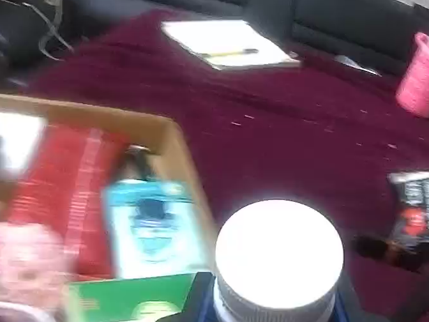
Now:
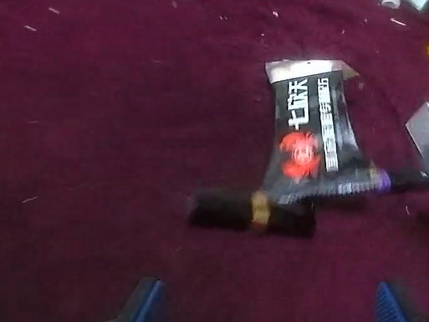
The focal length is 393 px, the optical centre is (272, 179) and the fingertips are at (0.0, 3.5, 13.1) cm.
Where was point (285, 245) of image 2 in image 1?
[404, 274]
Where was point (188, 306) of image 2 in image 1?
[351, 293]
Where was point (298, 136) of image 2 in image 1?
[413, 210]
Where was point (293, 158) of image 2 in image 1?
[410, 222]
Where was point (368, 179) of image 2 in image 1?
out of view
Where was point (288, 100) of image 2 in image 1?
[406, 191]
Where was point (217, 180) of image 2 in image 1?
[362, 230]
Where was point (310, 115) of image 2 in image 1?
[420, 199]
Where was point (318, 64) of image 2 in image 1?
[424, 173]
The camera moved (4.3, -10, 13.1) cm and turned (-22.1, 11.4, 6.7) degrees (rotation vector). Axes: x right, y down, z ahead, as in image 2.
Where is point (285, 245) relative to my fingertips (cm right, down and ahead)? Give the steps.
In image 1: (404, 274)
Lens distortion: large, but it mostly cancels out here
With the camera's turn undone = (404, 274) rotated by (22.1, -11.4, -6.7) degrees = (321, 109)
Shift in y = 109 - 245 = -136 px
Pixels from centre = 109 - 179 = -70 px
Depth = (focal length * move down - pixels from centre * move ahead) / shift = (393 * (-10) - (-70) * 13.1) / (-136) = (-3930 - (-917)) / (-136) = -3013 / (-136) = 22.2 cm
Right of the camera = (x - centre x) * depth / focal length = (285 - 272) * 22.2 / 393 = 0.7 cm
Down from the camera = (y - centre y) * depth / focal length = (245 - 179) * 22.2 / 393 = 3.7 cm
Offset = (right, down, depth) - fingertips = (0.7, 3.7, 22.2) - (0.0, 3.5, 13.1) = (0.7, 0.2, 9.1) cm
Between the fingers? no
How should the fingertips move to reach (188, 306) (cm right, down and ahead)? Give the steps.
In image 1: (351, 293)
Lens distortion: small
With the camera's turn undone = (351, 293) rotated by (22.1, -11.4, -6.7) degrees = (273, 132)
Shift in y = 132 - 306 = -174 px
Pixels from centre = 132 - 179 = -47 px
Depth = (focal length * move down - pixels from centre * move ahead) / shift = (393 * (-10) - (-47) * 13.1) / (-174) = (-3930 - (-615.7)) / (-174) = -3314.3 / (-174) = 19.0 cm
Right of the camera: about -4.3 cm
Down from the camera: about 6.4 cm
Offset = (right, down, depth) - fingertips = (-4.3, 6.4, 19.0) - (0.0, 3.5, 13.1) = (-4.3, 2.9, 5.9) cm
Between the fingers? no
